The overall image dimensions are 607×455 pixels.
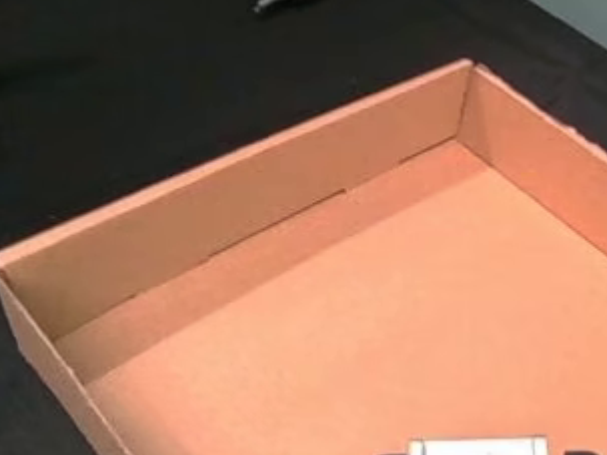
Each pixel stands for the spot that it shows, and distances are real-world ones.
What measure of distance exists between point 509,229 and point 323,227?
0.248ft

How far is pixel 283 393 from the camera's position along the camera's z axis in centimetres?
25.6

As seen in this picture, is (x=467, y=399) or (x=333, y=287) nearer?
(x=467, y=399)

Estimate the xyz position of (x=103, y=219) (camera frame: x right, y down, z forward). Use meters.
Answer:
(-0.059, -0.003, 0.251)

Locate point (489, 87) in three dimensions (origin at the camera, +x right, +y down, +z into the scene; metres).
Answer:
(0.078, -0.059, 0.323)

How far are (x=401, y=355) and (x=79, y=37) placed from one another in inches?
8.83

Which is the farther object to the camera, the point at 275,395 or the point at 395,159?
the point at 395,159

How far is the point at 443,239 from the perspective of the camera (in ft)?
1.01

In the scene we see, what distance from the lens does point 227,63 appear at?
0.38 meters

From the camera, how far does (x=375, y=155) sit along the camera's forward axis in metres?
0.32

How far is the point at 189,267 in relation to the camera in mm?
288

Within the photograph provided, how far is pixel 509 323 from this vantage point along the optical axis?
0.28 metres

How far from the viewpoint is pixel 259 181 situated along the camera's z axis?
286mm

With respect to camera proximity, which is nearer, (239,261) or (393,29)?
(239,261)

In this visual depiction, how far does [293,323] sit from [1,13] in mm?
226

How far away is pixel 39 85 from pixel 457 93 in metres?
0.18

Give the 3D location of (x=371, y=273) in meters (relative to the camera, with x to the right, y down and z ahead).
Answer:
(0.026, 0.017, 0.293)

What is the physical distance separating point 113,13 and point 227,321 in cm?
20.0

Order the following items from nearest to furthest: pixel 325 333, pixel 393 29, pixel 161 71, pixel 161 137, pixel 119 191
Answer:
pixel 325 333, pixel 119 191, pixel 161 137, pixel 161 71, pixel 393 29

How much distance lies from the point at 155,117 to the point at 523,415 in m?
0.20

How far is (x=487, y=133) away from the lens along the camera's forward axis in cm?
33.4

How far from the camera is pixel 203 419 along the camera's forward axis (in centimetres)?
24.9

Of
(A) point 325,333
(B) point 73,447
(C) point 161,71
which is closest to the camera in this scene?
(B) point 73,447
